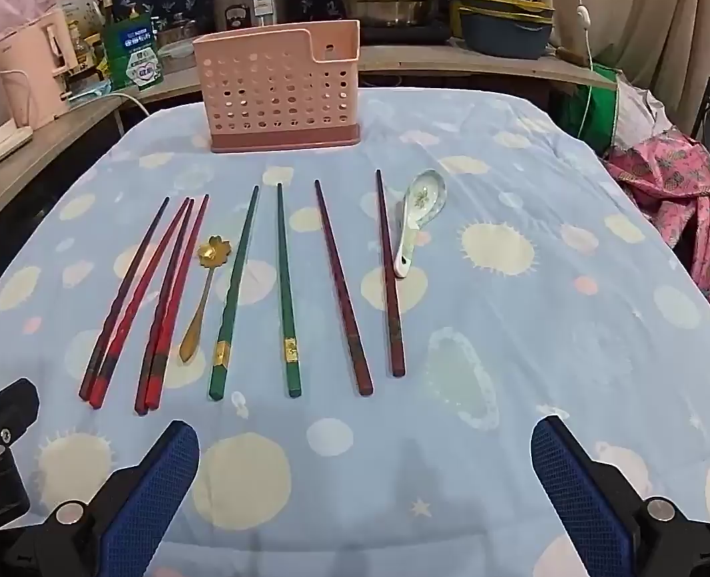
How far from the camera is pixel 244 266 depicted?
1.030ft

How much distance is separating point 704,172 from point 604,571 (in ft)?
3.607

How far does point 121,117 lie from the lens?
0.771 meters

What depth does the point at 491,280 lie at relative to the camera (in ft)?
0.953

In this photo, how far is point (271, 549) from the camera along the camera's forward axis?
0.536ft

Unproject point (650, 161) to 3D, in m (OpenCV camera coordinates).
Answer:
(0.713, -0.319, 0.784)

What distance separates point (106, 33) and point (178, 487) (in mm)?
998

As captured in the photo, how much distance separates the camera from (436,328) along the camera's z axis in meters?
0.261

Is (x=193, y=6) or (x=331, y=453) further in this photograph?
(x=193, y=6)

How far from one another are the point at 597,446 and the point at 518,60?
35.55 inches

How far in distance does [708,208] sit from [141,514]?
3.523ft

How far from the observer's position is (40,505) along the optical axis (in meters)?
0.170

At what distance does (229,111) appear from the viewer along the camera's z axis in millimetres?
446

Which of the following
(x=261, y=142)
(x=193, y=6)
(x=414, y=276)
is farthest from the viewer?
(x=193, y=6)

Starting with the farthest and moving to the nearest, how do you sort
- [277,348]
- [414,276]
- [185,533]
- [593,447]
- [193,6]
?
[193,6]
[414,276]
[277,348]
[593,447]
[185,533]

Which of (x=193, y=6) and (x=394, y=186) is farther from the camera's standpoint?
(x=193, y=6)

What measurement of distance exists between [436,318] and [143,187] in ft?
1.191

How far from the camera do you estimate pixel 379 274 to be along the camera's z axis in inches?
11.80

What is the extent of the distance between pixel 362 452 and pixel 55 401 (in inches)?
8.39

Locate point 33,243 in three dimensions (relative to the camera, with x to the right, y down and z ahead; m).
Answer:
(-0.374, -0.058, 0.373)

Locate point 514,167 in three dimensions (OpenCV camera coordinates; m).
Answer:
(0.173, -0.134, 0.417)

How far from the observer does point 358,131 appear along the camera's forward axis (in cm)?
47.8

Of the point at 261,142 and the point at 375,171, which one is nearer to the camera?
the point at 375,171
